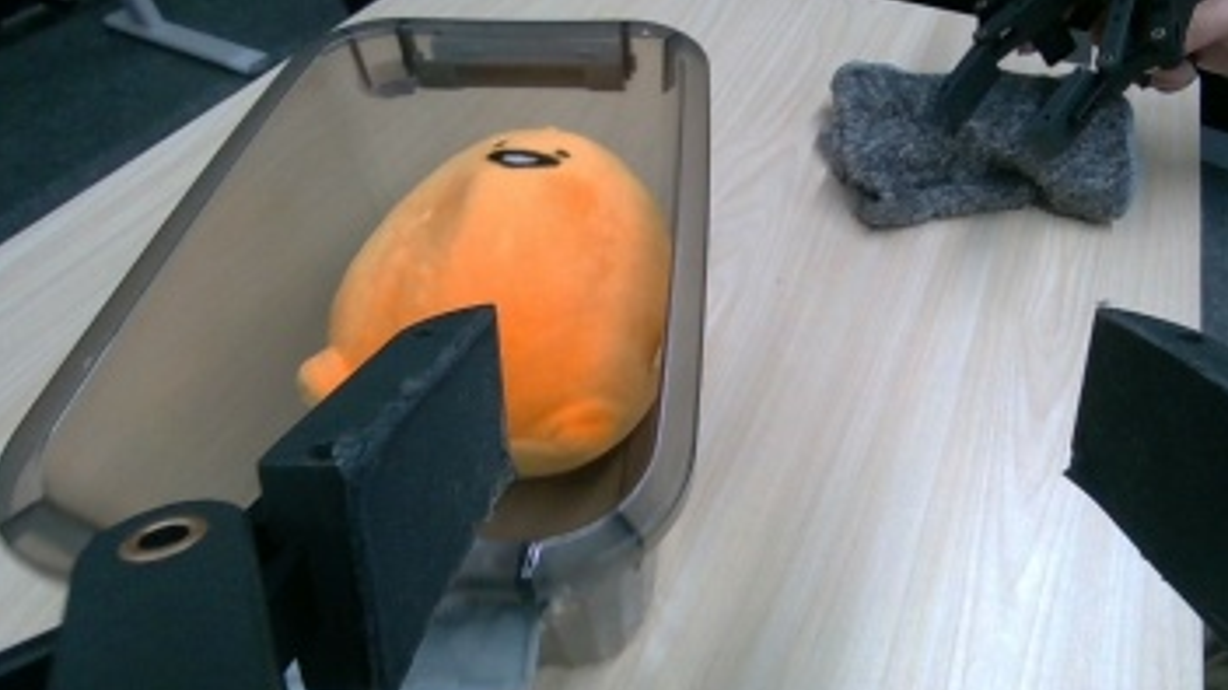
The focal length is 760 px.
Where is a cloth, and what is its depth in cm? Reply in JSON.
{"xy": [893, 166], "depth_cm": 41.5}
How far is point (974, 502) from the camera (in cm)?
31.3
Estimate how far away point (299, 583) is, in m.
0.063
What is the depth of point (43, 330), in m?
0.368
